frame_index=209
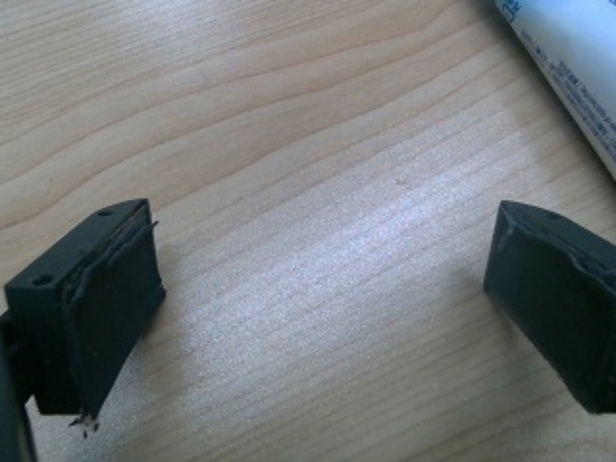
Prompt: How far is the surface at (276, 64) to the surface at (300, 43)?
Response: Roughly 0.5 in.

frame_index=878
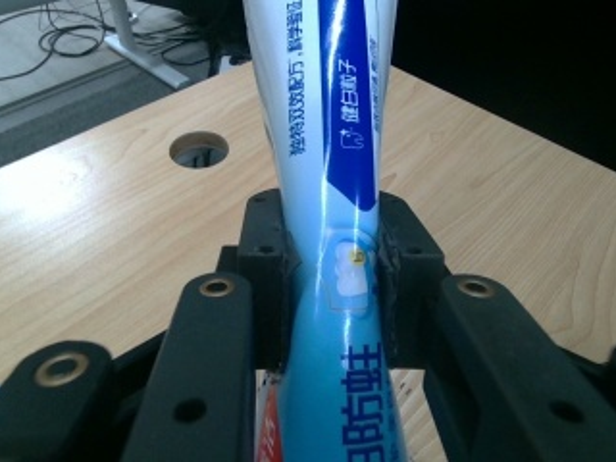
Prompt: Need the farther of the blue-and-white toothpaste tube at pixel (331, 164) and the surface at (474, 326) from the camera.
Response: The blue-and-white toothpaste tube at pixel (331, 164).

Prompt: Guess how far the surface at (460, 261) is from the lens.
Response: Roughly 11.5 in.

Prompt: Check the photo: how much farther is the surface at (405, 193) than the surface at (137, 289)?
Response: Roughly 3.0 in.

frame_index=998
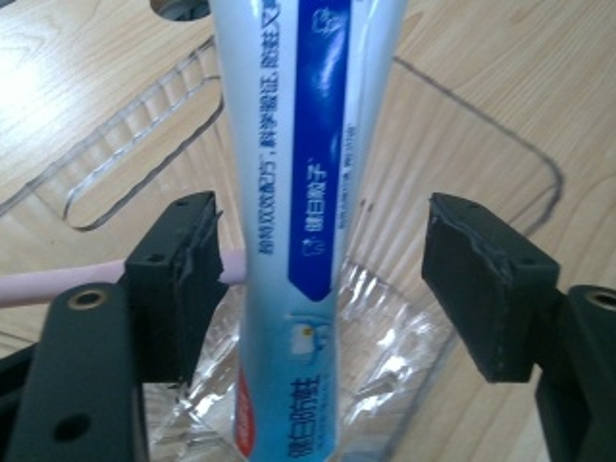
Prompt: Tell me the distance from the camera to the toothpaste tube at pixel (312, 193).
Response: Roughly 3.7 in.

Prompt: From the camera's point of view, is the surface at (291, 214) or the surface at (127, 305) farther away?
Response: The surface at (291, 214).

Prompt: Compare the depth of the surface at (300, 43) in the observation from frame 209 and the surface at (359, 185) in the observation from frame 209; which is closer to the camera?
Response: The surface at (359, 185) in the observation from frame 209.

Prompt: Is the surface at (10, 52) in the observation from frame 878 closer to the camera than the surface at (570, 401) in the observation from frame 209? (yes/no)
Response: No.

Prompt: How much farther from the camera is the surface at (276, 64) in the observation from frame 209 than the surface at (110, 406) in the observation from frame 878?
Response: 2.9 in.

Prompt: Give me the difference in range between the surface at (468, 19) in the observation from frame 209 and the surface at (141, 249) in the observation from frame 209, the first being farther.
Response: Roughly 2.5 in.

